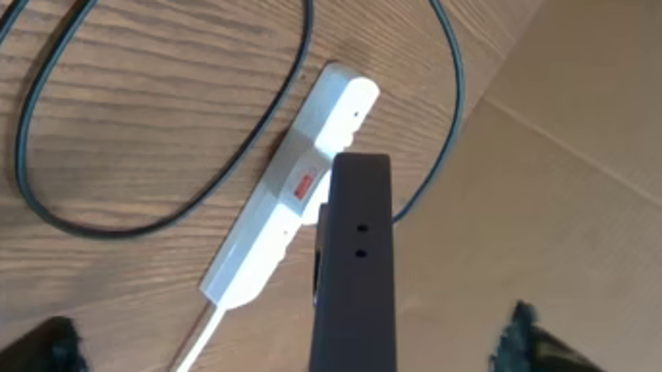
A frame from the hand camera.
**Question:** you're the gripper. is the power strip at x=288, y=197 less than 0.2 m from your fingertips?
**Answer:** No

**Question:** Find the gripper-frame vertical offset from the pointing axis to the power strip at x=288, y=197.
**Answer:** 0.160 m down

